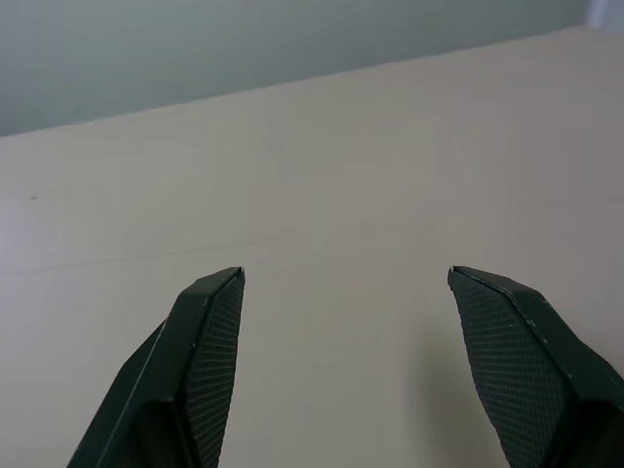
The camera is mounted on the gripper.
Guess how far point (221, 431) is from the lens. [inches] Answer: 3.0 inches
Can you tell me whether point (238, 284) or point (517, 417) is closer to the camera? Answer: Point (517, 417)
Which is nearer in depth, point (225, 410) or point (415, 434)? Answer: Point (225, 410)
Give me the range from the camera to point (556, 318). [inches] Answer: 2.7 inches
need distance point (517, 417) to point (556, 318)
[inches] Answer: 0.8 inches
